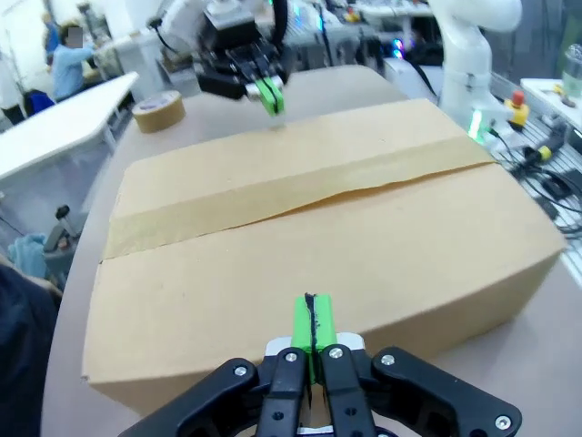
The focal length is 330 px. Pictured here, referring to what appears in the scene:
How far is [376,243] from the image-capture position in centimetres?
21.3

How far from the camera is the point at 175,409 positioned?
89 mm

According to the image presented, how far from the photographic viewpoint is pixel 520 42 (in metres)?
2.312

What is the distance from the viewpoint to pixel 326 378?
0.330 feet

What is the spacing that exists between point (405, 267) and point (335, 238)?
0.168 feet

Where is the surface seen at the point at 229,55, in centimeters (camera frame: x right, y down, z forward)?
(-7.2, -20.0, 35.4)

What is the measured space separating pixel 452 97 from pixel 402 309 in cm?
65.4

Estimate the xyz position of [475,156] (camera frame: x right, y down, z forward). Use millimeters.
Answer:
(167, -60, 261)

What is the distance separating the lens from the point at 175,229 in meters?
0.246

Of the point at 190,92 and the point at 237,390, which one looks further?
the point at 190,92

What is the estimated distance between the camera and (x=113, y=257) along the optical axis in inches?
9.32

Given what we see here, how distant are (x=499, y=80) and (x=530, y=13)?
2.678 feet

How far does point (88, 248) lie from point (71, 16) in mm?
4500

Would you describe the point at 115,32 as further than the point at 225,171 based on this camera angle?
Yes

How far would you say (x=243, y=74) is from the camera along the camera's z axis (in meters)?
0.331

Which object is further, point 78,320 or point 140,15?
point 140,15

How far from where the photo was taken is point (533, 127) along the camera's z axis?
0.726m

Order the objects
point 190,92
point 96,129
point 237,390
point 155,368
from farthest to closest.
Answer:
point 190,92 → point 96,129 → point 155,368 → point 237,390

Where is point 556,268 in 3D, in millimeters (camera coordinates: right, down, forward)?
(298, 51, 278)

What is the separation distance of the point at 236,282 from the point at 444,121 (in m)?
0.262

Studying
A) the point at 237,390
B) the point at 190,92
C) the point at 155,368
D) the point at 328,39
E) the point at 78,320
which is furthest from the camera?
the point at 190,92

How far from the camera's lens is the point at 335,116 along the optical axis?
0.342 meters

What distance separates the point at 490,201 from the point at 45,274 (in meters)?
1.705
